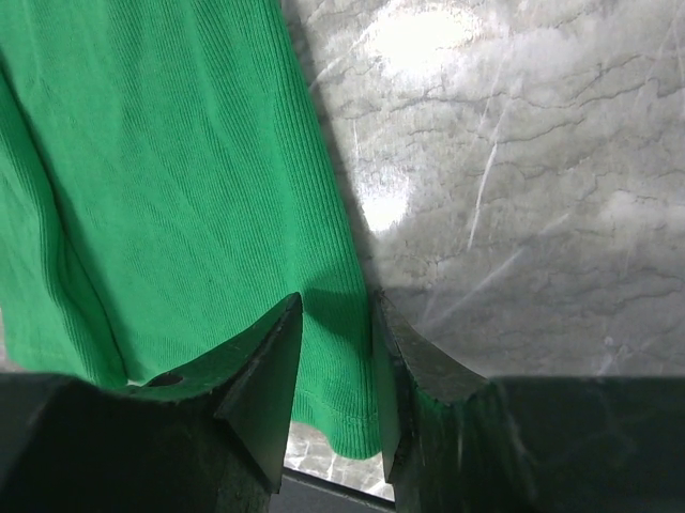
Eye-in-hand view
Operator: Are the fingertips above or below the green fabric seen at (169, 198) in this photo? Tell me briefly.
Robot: The fingertips appear below the green fabric seen at (169, 198) in the photo.
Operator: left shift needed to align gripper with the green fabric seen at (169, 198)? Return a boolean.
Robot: true
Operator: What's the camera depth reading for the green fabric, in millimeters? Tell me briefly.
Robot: The depth of the green fabric is 178 mm.
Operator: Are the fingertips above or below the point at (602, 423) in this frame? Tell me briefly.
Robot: In the frame, the fingertips are above the point at (602, 423).
